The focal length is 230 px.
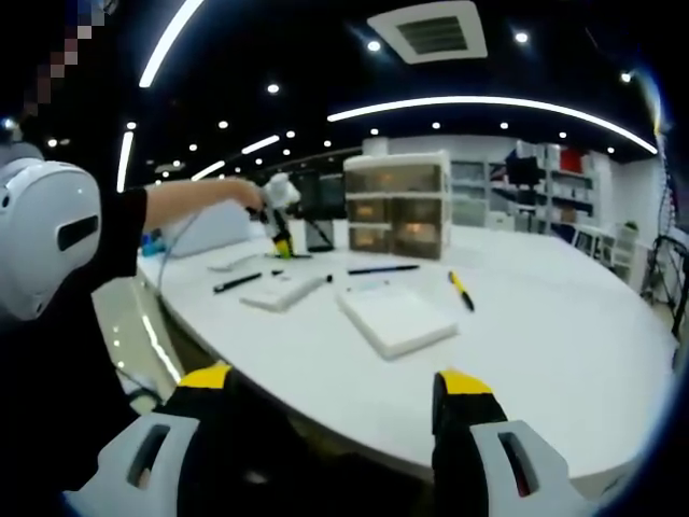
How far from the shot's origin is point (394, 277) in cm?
38.5

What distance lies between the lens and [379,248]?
506mm

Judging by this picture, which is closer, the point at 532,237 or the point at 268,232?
the point at 268,232

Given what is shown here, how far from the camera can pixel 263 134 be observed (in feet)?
14.767

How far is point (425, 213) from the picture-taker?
0.426 m

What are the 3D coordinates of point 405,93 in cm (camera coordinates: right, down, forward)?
(114.2, -293.4, 292.2)

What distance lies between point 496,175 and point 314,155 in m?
4.420

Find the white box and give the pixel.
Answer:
(397, 320)

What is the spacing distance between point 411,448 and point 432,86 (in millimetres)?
4115

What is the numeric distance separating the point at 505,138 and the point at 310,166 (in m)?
4.913

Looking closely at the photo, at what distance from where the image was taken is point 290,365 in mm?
186

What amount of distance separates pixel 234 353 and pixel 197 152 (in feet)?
20.926

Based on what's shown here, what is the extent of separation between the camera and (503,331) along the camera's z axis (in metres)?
0.195

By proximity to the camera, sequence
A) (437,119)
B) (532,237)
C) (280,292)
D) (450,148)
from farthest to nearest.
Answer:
(450,148)
(437,119)
(532,237)
(280,292)

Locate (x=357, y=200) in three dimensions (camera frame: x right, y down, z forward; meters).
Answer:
(0.046, -0.149, 0.504)

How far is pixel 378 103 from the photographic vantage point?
3392 mm

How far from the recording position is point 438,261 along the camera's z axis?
439mm
